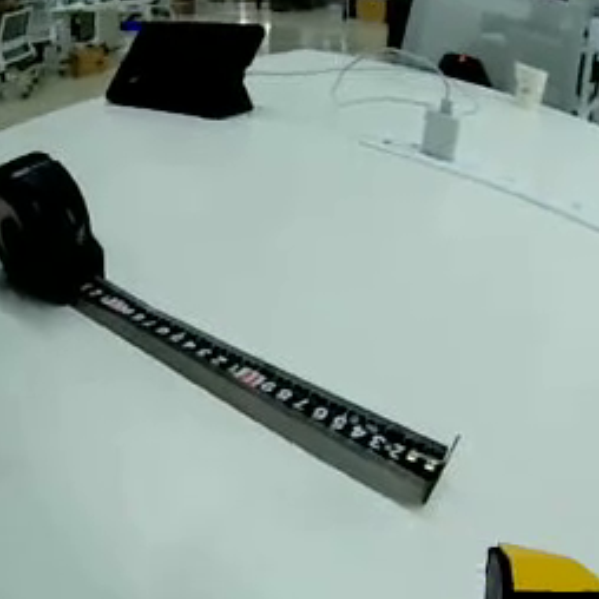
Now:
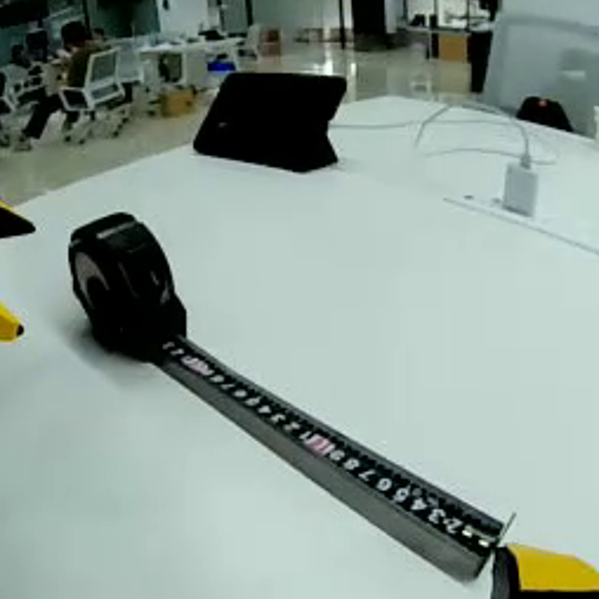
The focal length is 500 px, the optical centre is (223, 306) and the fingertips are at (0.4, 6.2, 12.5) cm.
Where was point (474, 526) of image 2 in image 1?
[418, 450]
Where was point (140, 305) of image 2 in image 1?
[56, 246]
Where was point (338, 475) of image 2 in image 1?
[271, 406]
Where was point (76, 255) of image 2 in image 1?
out of view
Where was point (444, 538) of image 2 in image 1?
[387, 464]
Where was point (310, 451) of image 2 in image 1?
[239, 384]
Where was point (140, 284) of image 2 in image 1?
[55, 222]
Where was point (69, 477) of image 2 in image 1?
out of view
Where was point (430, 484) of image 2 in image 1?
[367, 410]
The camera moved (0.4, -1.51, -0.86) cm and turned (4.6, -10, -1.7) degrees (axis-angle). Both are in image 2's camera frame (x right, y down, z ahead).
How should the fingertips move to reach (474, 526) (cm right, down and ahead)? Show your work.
Same point in image 1: (418, 450)
Lens distortion: too large to triangulate
Depth by eye ≈ 18.3 cm
Right of the camera ≈ 11.0 cm
Down from the camera ≈ 9.6 cm
Offset = (right, down, depth) - fingertips = (11.0, 9.6, 18.3) - (0.4, 6.2, 12.5) = (10.6, 3.4, 5.8) cm
Is that point where the fingertips would close? no
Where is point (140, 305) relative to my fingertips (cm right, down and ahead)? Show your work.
Same point in image 1: (56, 246)
Lens distortion: too large to triangulate
Depth by eye ≈ 31.3 cm
Right of the camera = (x - centre x) * depth / focal length = (140 - 223) * 31.3 / 500 = -5.2 cm
Down from the camera = (y - centre y) * depth / focal length = (305 - 306) * 31.3 / 500 = -0.1 cm
Offset = (right, down, depth) - fingertips = (-5.2, -0.1, 31.3) - (0.4, 6.2, 12.5) = (-5.6, -6.3, 18.8) cm
Is that point where the fingertips would close? no
